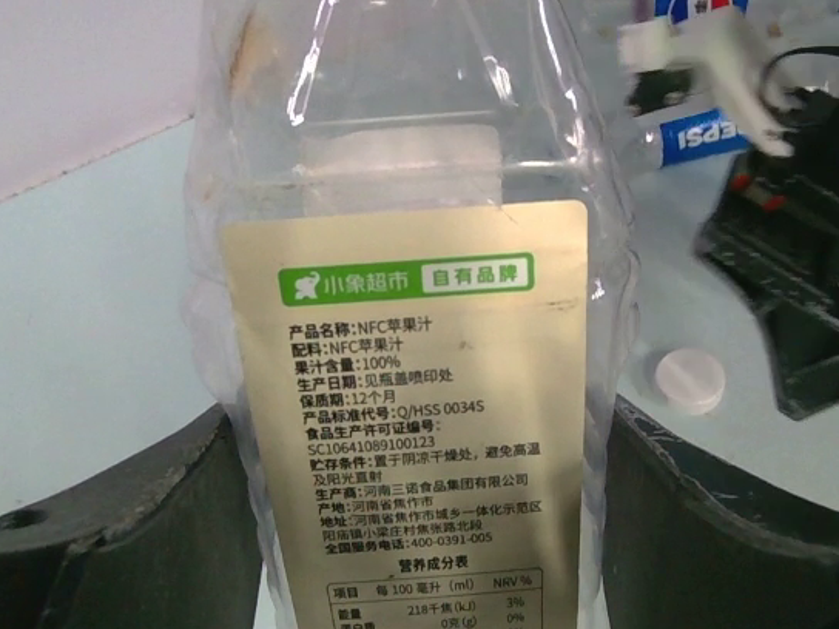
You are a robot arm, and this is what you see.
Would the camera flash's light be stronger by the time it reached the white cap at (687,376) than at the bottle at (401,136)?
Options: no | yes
no
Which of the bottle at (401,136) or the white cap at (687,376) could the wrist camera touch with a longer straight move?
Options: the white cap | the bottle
the white cap
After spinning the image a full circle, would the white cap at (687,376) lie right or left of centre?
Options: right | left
right
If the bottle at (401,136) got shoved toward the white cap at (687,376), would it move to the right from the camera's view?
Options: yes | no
yes
